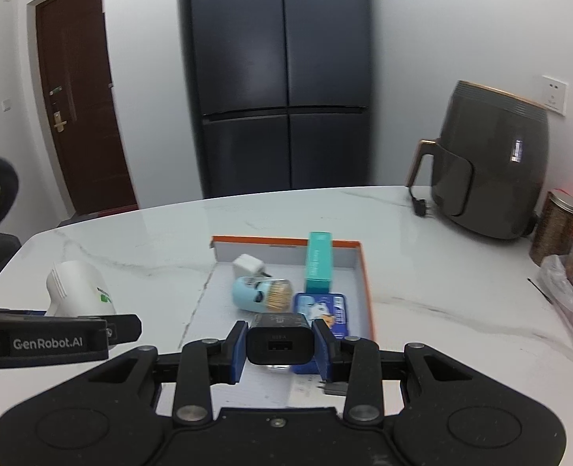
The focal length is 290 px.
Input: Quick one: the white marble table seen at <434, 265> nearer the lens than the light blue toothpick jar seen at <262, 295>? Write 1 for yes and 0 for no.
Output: 0
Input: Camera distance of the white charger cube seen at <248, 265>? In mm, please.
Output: Looks like 401 mm.
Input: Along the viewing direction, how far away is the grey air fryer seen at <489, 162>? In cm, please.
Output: Depth: 44.2 cm.
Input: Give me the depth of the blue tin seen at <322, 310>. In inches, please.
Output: The blue tin seen at <322, 310> sits about 12.0 in away.
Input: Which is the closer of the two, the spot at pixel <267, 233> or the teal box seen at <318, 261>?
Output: The teal box seen at <318, 261> is nearer.
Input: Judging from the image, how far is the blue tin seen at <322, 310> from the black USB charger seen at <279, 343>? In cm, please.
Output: Close to 19.0 cm.
